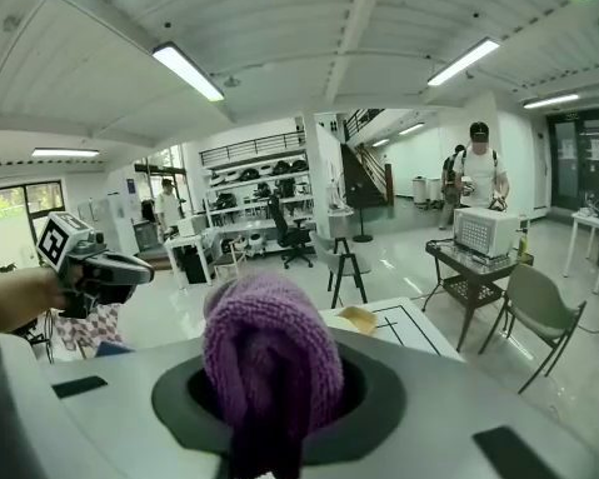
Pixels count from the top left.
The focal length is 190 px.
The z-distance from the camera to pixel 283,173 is 335.9cm.
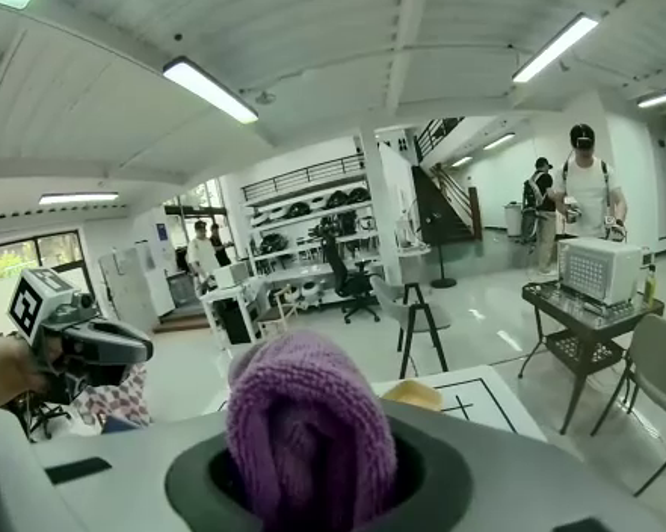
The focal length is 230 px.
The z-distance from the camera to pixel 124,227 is 416.4cm.
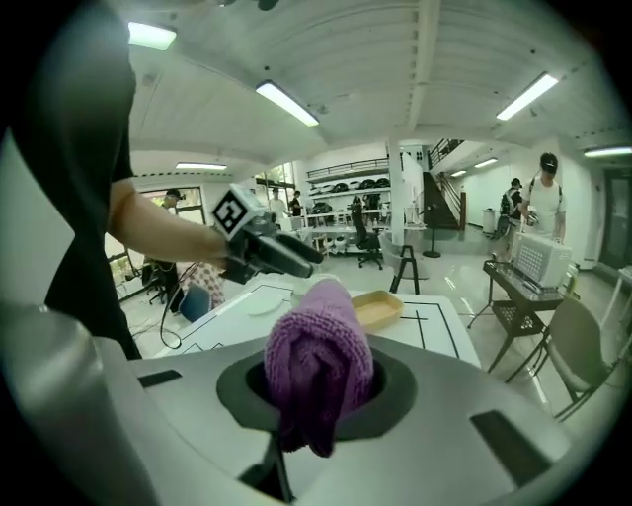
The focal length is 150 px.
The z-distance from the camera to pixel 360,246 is 296.5cm.
